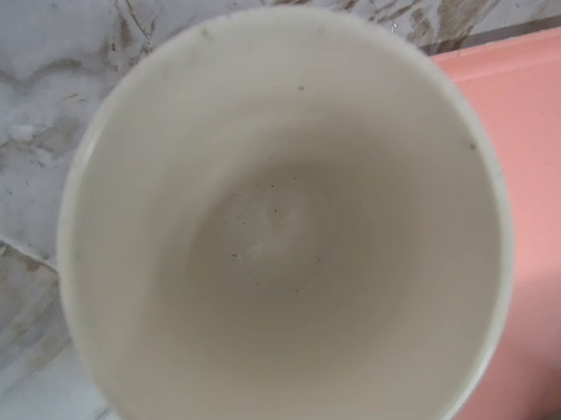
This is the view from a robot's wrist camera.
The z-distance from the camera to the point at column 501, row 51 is 0.162 m.
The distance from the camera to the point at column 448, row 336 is 0.069 m.
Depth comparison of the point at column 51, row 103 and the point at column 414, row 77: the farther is the point at column 51, row 103.
